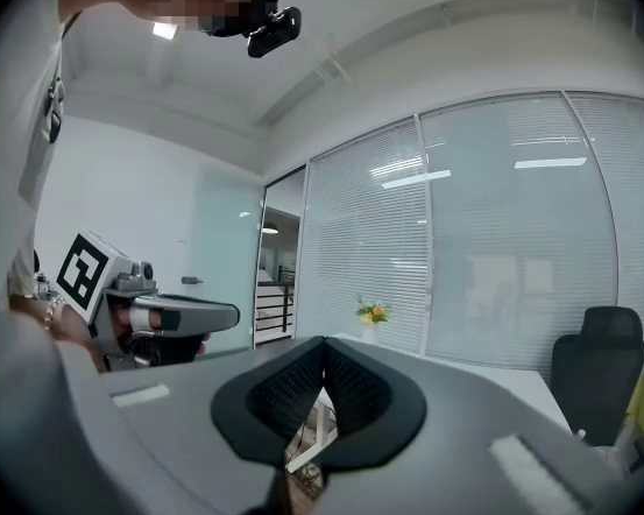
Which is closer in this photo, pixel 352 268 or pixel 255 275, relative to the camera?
pixel 352 268

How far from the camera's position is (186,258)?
1602 millimetres

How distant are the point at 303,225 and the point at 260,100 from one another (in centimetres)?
188.0

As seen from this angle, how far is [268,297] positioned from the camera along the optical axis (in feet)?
8.721

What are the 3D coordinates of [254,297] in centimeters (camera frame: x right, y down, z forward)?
(-87.4, 52.4, 217.7)

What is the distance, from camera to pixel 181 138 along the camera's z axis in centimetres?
144.7

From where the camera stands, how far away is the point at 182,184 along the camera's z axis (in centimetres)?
152.1

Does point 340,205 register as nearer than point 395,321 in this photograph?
No

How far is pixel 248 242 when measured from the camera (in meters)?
2.133

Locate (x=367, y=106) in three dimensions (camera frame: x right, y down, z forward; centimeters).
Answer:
(38.8, -129.5, 119.5)

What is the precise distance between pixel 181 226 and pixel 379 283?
1.959 m

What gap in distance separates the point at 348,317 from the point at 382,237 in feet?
1.906

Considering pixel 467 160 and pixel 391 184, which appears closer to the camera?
pixel 467 160

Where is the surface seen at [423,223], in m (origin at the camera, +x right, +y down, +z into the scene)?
(0.566, -0.189, 0.889)

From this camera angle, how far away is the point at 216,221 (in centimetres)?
182.9

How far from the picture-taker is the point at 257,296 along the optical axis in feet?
8.058

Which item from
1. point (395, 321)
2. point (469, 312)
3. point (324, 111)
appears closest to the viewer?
point (469, 312)

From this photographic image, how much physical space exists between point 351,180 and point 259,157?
1.683 meters

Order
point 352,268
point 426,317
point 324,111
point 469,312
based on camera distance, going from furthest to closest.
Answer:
point 324,111 → point 352,268 → point 426,317 → point 469,312

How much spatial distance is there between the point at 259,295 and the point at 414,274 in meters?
2.208

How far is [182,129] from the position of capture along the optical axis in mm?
1437

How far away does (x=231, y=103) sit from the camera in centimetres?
179.3

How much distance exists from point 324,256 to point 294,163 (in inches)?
45.58
